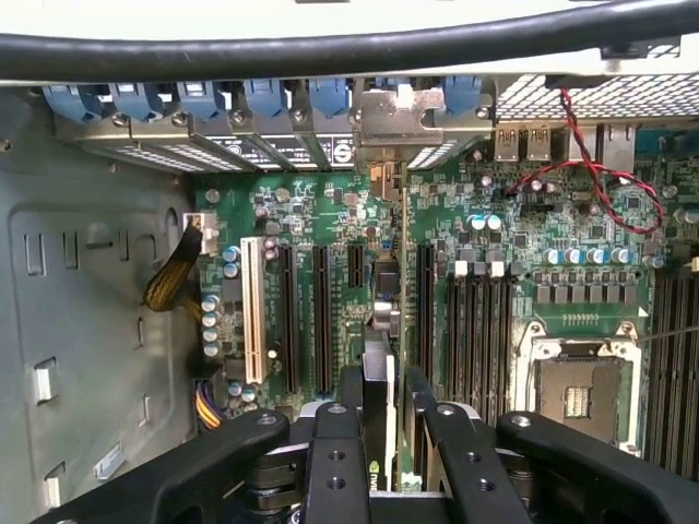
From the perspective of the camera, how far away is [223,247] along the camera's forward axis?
0.848 feet

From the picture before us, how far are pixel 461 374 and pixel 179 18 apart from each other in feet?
0.757

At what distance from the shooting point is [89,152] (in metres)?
0.164

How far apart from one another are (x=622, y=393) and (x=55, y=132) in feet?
1.046

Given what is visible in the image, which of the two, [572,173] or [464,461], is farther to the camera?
[572,173]

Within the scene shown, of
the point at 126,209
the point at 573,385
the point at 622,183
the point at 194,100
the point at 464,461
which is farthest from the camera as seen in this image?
the point at 573,385

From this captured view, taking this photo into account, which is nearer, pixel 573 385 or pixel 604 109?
pixel 604 109

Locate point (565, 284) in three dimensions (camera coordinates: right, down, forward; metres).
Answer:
(0.130, 0.010, 0.256)

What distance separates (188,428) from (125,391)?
3.02 inches

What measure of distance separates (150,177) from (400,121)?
5.59 inches

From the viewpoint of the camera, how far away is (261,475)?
0.096 metres

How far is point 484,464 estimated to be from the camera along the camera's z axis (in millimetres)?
84

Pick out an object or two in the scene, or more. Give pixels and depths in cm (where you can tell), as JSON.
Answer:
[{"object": "gpu", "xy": [391, 286]}, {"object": "green motherboard", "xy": [523, 218], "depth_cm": 25.3}, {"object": "empty processor socket", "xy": [575, 393], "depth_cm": 26.2}]

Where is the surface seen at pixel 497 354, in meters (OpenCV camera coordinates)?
(0.090, 0.053, 0.260)

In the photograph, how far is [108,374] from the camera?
17.9cm

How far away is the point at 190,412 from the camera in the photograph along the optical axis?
0.848 feet

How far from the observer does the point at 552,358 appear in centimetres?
25.8

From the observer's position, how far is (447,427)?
0.336ft
